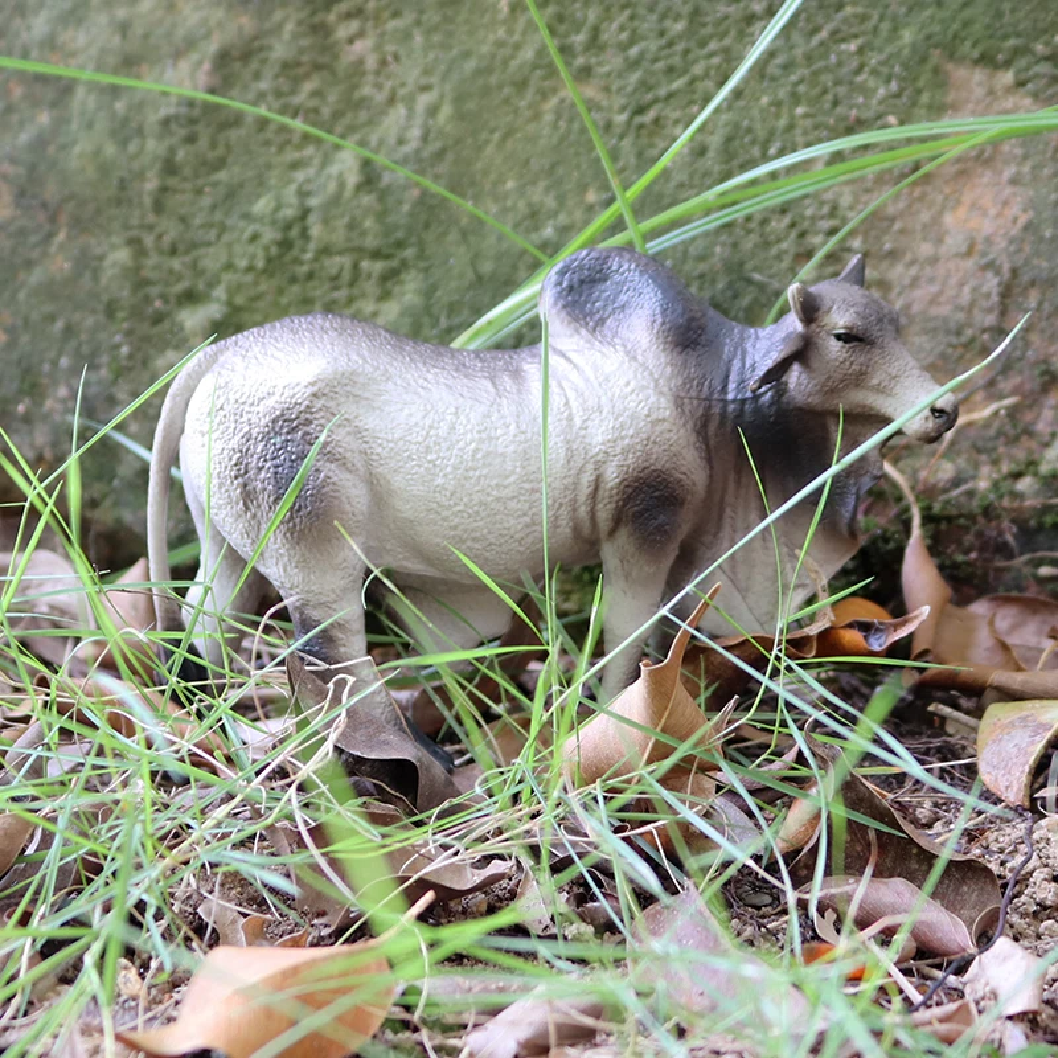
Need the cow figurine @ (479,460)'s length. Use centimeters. 14.6 centimetres
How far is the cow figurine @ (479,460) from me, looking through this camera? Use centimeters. 31.0 centimetres
